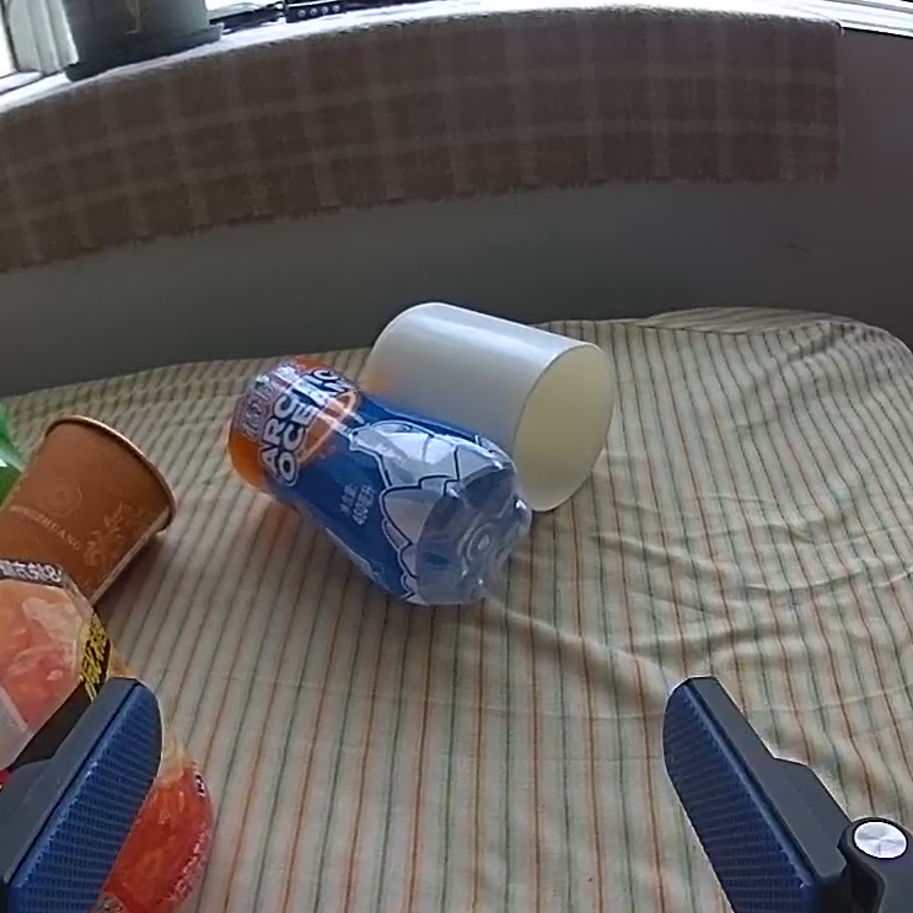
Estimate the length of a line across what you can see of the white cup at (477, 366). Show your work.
Actual size: about 10.7 cm
Opposite edges: (401, 313), (600, 453)
Size in pixels = sqrt((600 - 401)^2 + (453 - 313)^2) = 243 px
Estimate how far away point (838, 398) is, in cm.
34.9
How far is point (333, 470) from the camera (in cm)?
27.4
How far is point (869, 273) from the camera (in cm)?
51.4
